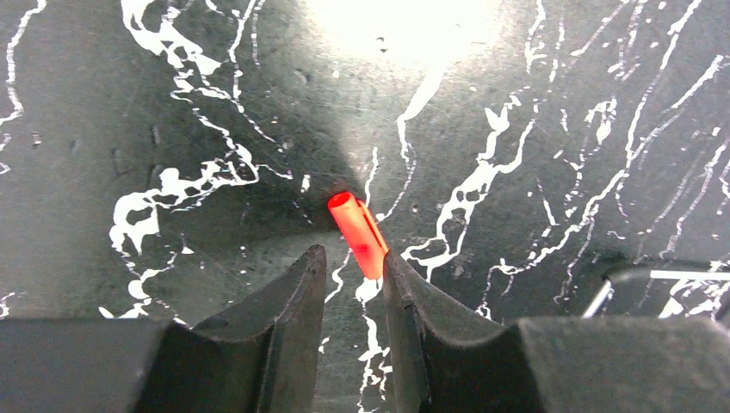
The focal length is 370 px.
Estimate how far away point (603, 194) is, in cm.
19.0
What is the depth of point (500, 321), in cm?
21.8
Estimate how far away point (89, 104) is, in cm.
12.2
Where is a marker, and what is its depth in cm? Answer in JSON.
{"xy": [348, 210], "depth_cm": 14.9}
